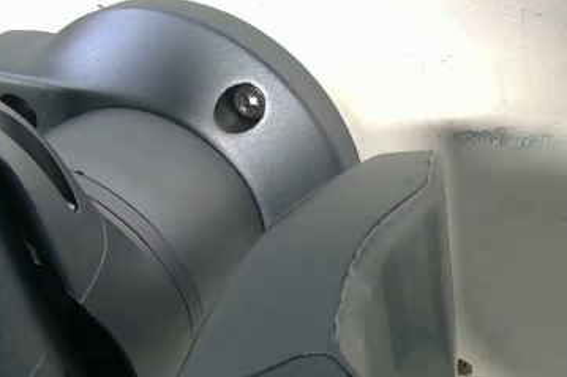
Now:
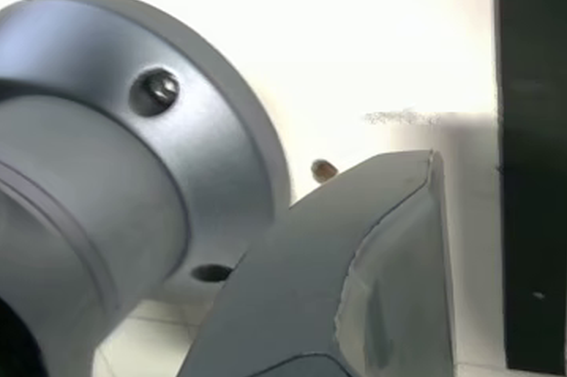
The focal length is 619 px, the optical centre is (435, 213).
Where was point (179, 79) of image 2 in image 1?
[265, 95]
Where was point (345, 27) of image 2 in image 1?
[441, 44]
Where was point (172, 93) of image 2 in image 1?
[257, 109]
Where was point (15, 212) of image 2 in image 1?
[114, 235]
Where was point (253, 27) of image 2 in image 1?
[343, 42]
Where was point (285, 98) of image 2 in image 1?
[369, 115]
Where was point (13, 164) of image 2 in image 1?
[106, 183]
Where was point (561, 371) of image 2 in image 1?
out of view
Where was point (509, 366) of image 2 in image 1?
out of view
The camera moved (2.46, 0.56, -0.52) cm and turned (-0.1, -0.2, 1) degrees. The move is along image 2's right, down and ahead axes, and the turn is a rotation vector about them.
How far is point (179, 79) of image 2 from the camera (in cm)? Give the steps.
Match in image 1: (265, 95)
Lens distortion: small
Corrected for the turn = (265, 95) rotated by (0.1, 0.2, -1) degrees = (265, 97)
Parallax in x = 265 − 179 = 86 px
Pixels from centre = 265 − 435 = -170 px
Depth = (focal length × move right − pixels from centre × move ahead) ÷ parallax = (619 × 2.46 − (-170) × (-0.52)) ÷ 86 = (1522.74 − 88.4) ÷ 86 = 1434.34 ÷ 86 = 16.7 cm
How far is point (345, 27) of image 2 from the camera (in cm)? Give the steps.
Match in image 1: (441, 44)
Lens distortion: small
Corrected for the turn = (441, 44) rotated by (0.1, 0.2, -1) degrees = (440, 43)
Parallax in x = 440 − 345 = 95 px
Pixels from centre = 440 − 435 = 5 px
Depth = (focal length × move right − pixels from centre × move ahead) ÷ parallax = (619 × 2.46 − 5 × (-0.52)) ÷ 95 = (1522.74 − (-2.6)) ÷ 95 = 1525.34 ÷ 95 = 16.1 cm
